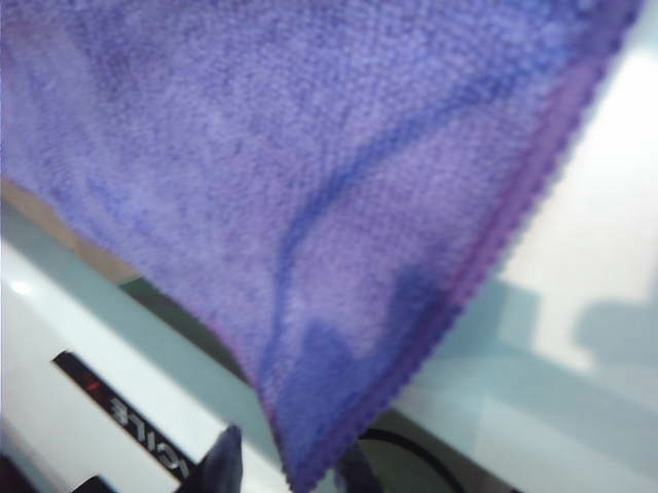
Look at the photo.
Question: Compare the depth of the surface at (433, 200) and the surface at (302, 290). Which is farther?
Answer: the surface at (302, 290)

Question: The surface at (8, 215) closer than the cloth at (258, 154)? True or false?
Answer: false

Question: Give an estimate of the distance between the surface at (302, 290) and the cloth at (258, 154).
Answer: 32 millimeters

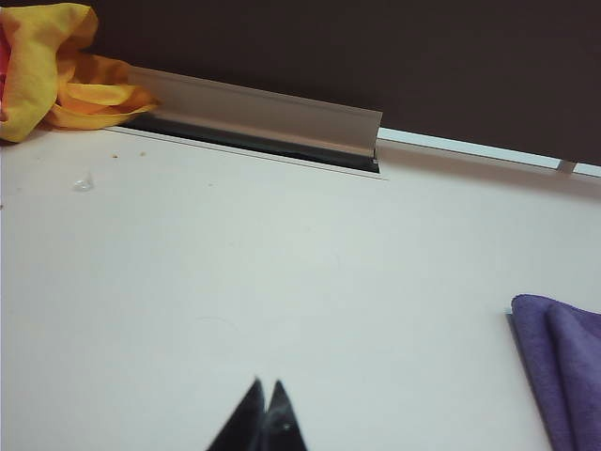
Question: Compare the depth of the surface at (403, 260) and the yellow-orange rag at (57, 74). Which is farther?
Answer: the yellow-orange rag at (57, 74)

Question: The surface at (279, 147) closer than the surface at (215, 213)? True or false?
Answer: false

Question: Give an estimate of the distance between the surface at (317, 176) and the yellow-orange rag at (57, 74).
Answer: 338 millimeters

